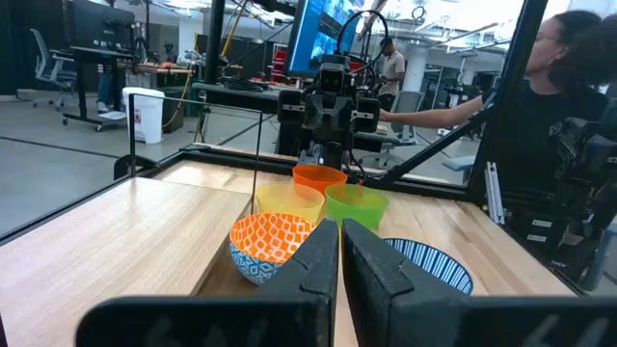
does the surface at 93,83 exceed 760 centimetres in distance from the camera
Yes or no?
No.

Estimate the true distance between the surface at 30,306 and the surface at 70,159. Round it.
Approx. 352 centimetres.

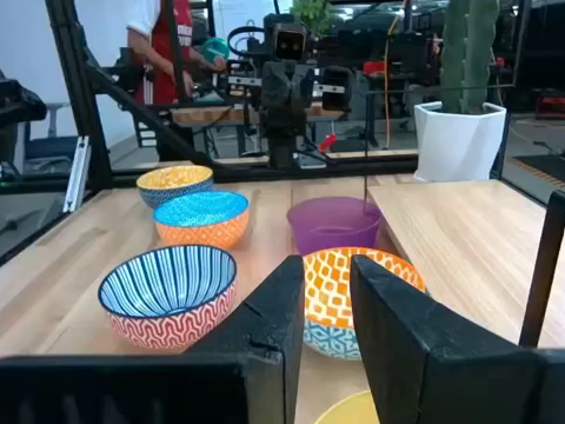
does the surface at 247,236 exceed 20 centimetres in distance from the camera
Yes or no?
Yes.

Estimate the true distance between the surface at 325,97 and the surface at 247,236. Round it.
Approx. 25 centimetres.

